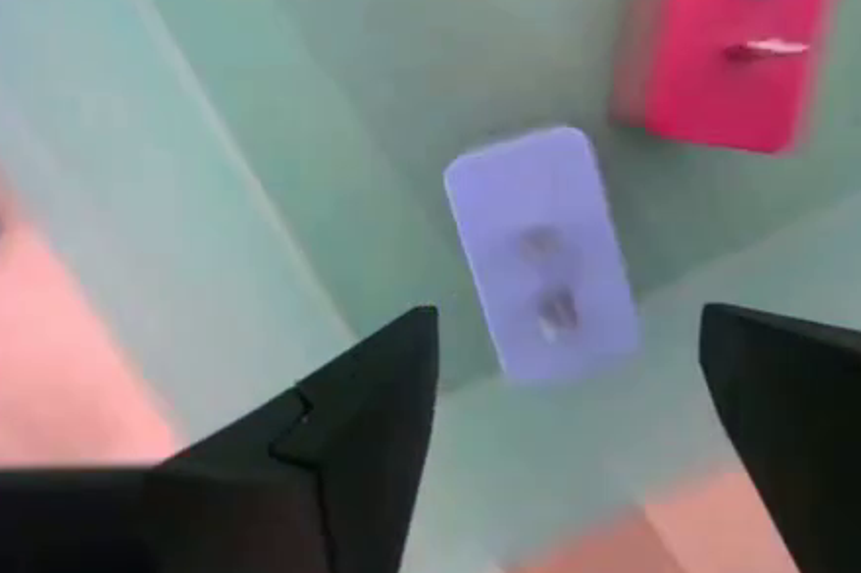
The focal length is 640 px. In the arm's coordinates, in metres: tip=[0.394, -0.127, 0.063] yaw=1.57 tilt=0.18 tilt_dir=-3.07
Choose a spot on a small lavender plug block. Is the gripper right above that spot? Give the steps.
Small lavender plug block: pixel (540, 256)
Where the gripper would land: (575, 313)
Error right in the image ~ -0.006 m
Error up in the image ~ 0.011 m
Image right, in the arm's axes = (cos(yaw), sin(yaw)) = (cos(1.57), sin(1.57)) = (0.001, 1.000)
Image up, in the arm's axes = (-sin(yaw), cos(yaw)) = (-1.000, 0.001)
Move = error right * image right + error up * image up = -0.006 * (0.001, 1.000) + 0.011 * (-1.000, 0.001) = (-0.011, -0.006) m
Goal = tip + move = (0.394, -0.127) + (-0.011, -0.006) = (0.383, -0.133) m
Length of the move = sqrt((-0.011)**2 + (-0.006)**2) = 0.013 m
Lined up (within 0.02 m)? 0.013 < 0.02, so yes
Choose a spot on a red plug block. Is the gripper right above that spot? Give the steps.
Red plug block: pixel (734, 14)
Where the gripper would land: (575, 313)
Error right in the image ~ 0.027 m
Error up in the image ~ 0.055 m
Image right, in the arm's axes = (cos(yaw), sin(yaw)) = (cos(1.57), sin(1.57)) = (0.001, 1.000)
Image up, in the arm's axes = (-sin(yaw), cos(yaw)) = (-1.000, 0.001)
Move = error right * image right + error up * image up = 0.027 * (0.001, 1.000) + 0.055 * (-1.000, 0.001) = (-0.055, 0.027) m
Goal = tip + move = (0.394, -0.127) + (-0.055, 0.027) = (0.339, -0.100) m
Length of the move = sqrt((-0.055)**2 + 0.027**2) = 0.061 m
Lined up (within 0.02 m)? 0.061 >= 0.02, so no
